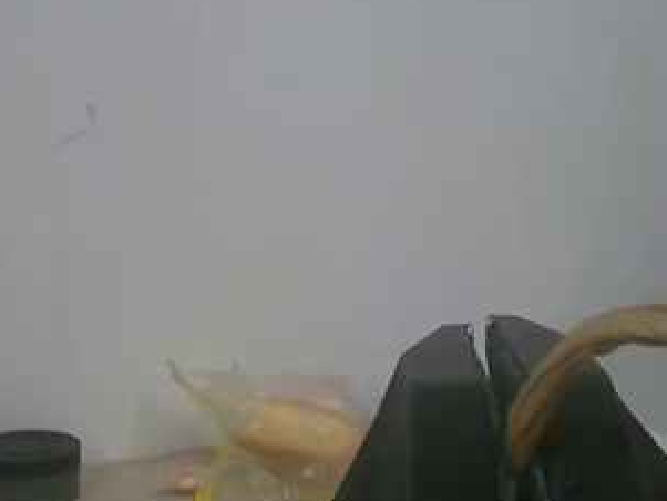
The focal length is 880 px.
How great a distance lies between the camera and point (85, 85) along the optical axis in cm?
59.8

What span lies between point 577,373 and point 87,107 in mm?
571

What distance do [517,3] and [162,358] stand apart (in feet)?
1.51

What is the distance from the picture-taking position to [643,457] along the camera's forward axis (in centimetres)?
6.3

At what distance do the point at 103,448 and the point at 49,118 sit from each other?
23.3 cm

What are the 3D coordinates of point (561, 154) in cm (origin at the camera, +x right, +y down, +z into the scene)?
(23.1, -9.8, 87.2)

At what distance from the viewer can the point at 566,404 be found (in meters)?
0.07

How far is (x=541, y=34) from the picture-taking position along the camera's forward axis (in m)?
0.84

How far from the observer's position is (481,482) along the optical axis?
0.198ft

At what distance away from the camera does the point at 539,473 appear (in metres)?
0.06

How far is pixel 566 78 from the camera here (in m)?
0.86

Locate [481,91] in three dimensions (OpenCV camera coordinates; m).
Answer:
(0.138, -0.147, 0.808)

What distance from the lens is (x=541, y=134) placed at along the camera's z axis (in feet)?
2.80

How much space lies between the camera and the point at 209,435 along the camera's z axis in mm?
671

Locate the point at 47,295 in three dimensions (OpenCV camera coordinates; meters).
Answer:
(-0.190, 0.031, 0.599)

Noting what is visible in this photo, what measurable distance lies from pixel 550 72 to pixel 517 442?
2.727 feet
